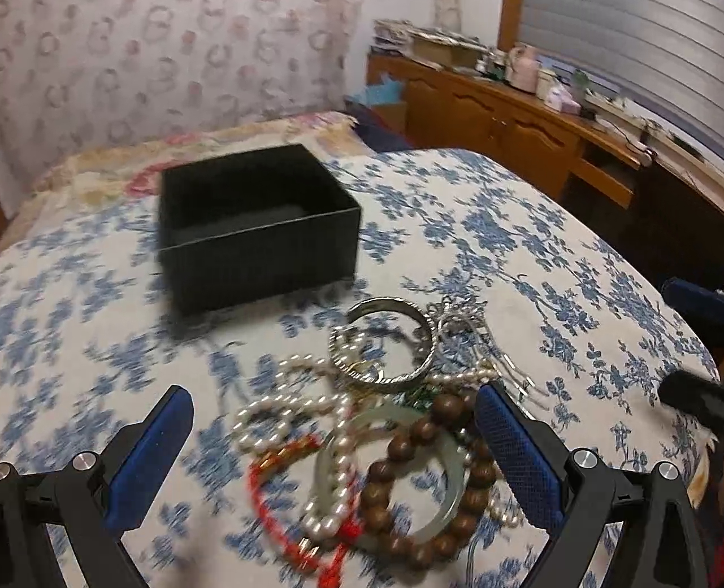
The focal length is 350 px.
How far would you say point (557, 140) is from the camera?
44.11 inches

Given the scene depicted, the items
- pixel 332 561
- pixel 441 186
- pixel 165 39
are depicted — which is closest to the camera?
pixel 332 561

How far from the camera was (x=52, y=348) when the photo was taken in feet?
0.563

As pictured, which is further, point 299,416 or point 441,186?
point 441,186

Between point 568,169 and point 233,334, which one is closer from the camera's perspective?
point 233,334

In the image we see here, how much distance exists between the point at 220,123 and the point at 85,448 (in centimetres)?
210.9

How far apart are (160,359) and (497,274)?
0.256 m

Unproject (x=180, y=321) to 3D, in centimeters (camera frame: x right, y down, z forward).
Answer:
(-12.0, 1.8, 20.7)

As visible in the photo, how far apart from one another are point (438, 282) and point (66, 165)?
1.377 meters

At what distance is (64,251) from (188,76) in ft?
6.034

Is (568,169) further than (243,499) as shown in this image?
Yes

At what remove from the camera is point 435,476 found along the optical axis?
0.507 feet

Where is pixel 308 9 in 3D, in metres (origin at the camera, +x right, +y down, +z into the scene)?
(-0.275, -1.667, 1.516)

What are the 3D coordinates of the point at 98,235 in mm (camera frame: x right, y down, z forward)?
(-257, -57, 266)

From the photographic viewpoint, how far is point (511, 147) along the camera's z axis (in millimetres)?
1326

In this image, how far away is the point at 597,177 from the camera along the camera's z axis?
3.357 feet

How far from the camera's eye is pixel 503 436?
9.0 centimetres

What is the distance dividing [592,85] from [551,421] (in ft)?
6.113

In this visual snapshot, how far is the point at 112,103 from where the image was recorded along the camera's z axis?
1.331 metres

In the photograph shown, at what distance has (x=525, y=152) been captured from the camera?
4.171 feet

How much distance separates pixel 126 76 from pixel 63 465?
6.689 ft

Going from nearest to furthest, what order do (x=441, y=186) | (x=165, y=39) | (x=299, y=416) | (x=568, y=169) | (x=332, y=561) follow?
(x=332, y=561) → (x=299, y=416) → (x=441, y=186) → (x=568, y=169) → (x=165, y=39)

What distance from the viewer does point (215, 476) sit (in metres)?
0.141
